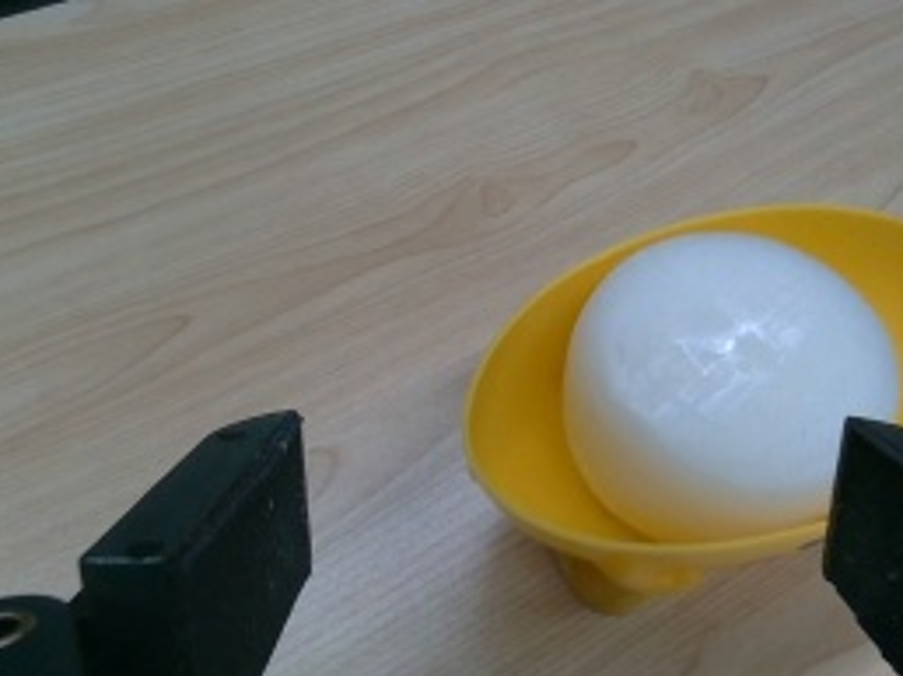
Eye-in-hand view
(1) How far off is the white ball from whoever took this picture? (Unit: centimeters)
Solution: around 14.3 centimetres
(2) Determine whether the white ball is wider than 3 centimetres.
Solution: yes
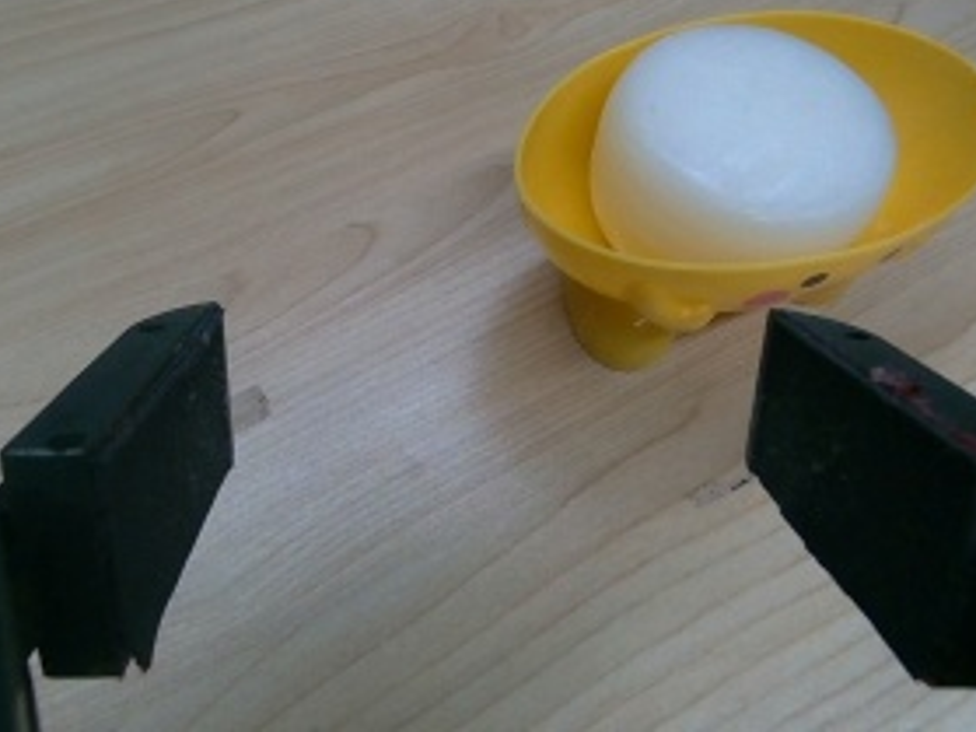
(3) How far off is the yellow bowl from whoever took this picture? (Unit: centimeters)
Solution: around 17.0 centimetres
